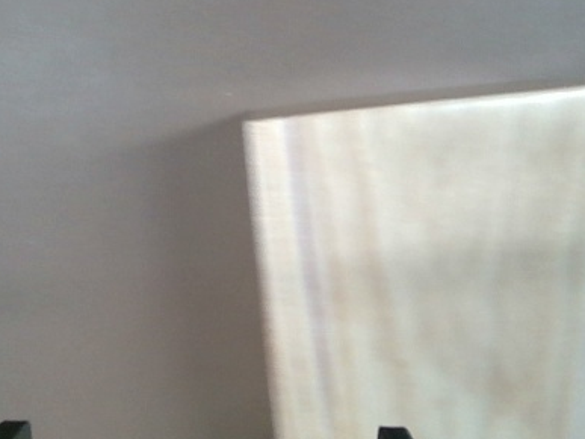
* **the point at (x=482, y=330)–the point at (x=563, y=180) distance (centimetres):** 11.1
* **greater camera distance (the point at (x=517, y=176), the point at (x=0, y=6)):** point at (x=0, y=6)
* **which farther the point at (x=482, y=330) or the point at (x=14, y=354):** point at (x=14, y=354)
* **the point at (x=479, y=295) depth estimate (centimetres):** 40.5
